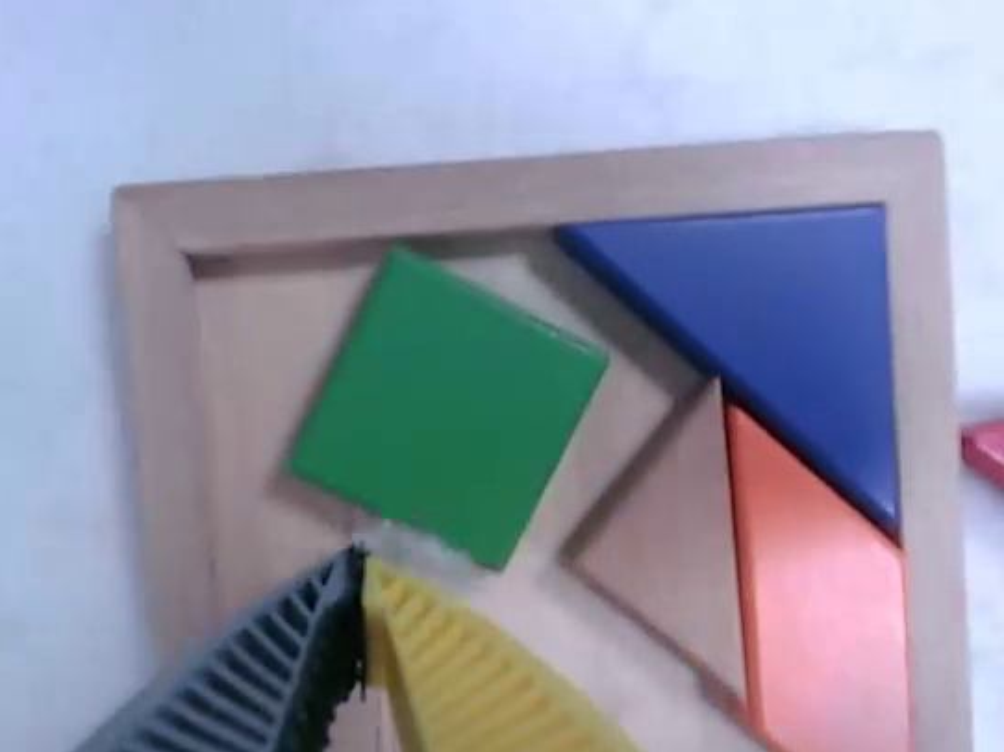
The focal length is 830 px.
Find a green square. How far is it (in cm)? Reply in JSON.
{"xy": [449, 421], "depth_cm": 12.2}
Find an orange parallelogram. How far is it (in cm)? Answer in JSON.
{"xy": [819, 634], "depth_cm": 12.5}
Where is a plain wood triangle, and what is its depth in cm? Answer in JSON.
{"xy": [675, 551], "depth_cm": 12.5}
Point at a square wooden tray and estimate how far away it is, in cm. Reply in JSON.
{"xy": [154, 395], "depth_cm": 12.4}
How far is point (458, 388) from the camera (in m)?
0.122
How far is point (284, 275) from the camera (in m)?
0.125
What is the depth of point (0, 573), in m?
0.129
